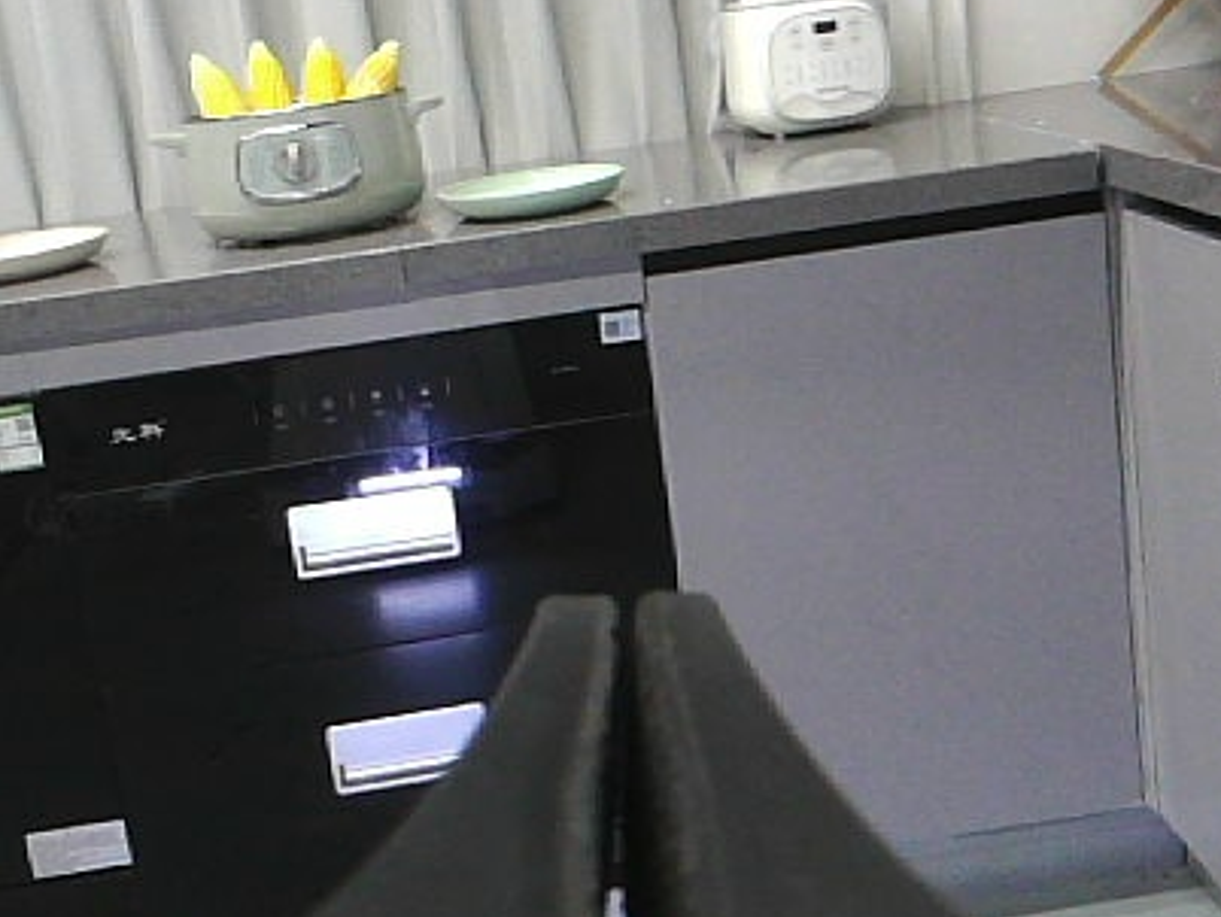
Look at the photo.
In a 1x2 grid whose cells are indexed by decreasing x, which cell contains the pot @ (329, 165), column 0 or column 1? column 1
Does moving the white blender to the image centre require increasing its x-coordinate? no
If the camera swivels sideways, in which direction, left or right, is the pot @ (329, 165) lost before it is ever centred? right
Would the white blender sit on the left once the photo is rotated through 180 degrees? yes
